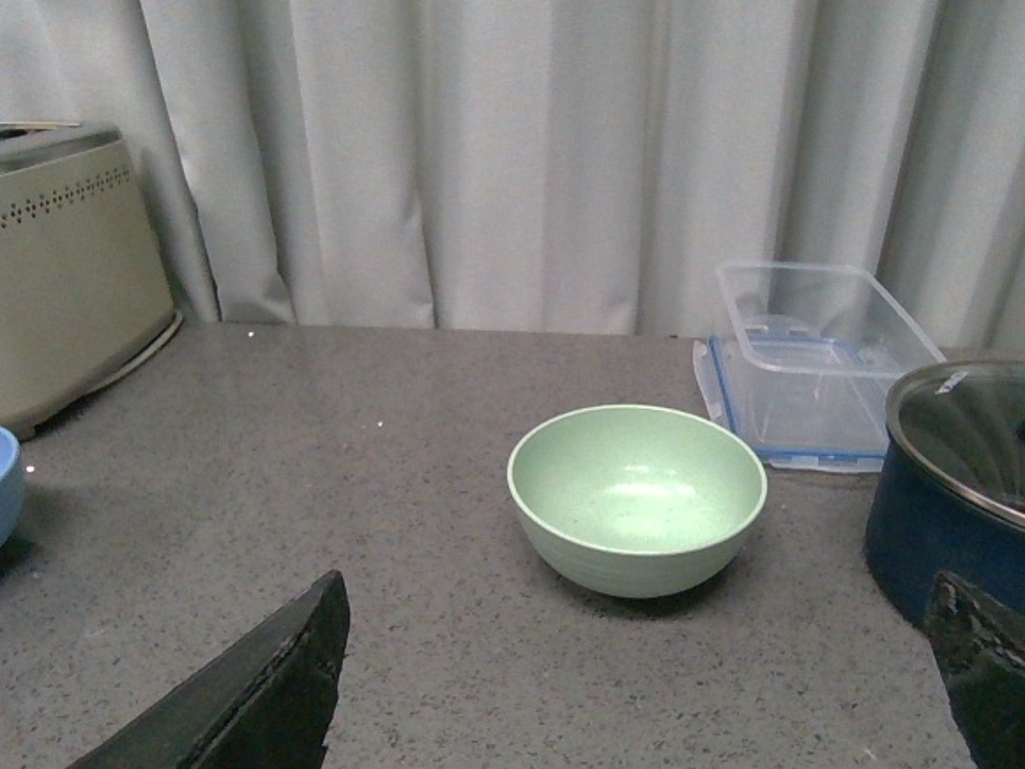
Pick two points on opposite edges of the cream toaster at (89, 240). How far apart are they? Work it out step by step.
True size ~ 21.1 cm
Edge pixels: (89, 124), (89, 391)
Size in the image = 391 - 124 = 267 px
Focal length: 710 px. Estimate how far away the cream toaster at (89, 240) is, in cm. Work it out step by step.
Depth = focal length * true size / size in the image = 710 * 21.1 / 267 = 56.1 cm
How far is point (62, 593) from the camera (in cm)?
37.4
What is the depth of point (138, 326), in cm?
61.4
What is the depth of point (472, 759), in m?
0.289
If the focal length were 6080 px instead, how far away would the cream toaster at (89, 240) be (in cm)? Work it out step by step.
Depth = focal length * true size / size in the image = 6080 * 21.1 / 267 = 480.5 cm
